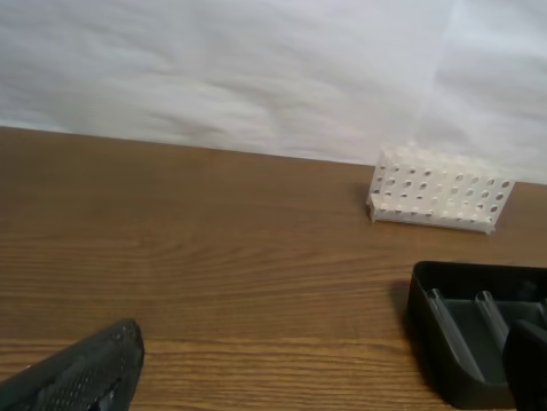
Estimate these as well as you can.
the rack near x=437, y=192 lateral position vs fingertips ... 14.4 centimeters to the right
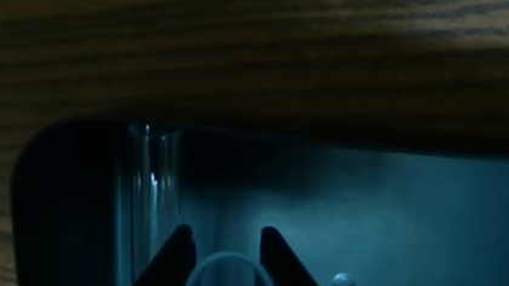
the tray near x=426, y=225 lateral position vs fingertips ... 6.6 centimeters to the right
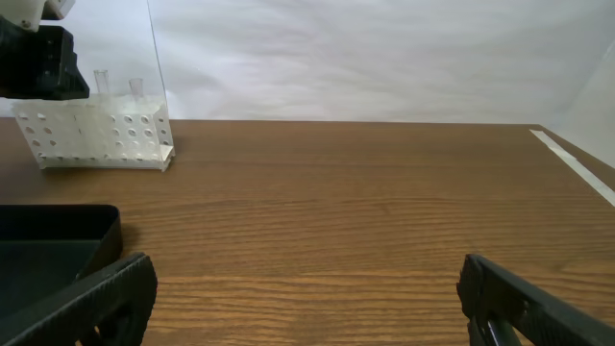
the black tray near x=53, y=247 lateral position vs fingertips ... 26.9 centimeters to the left
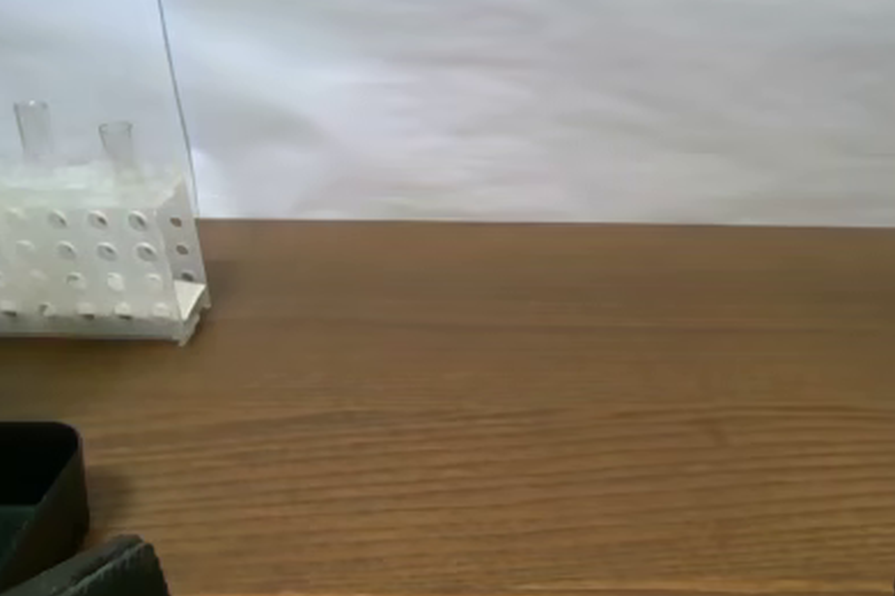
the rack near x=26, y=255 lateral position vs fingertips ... 30.5 centimeters to the left
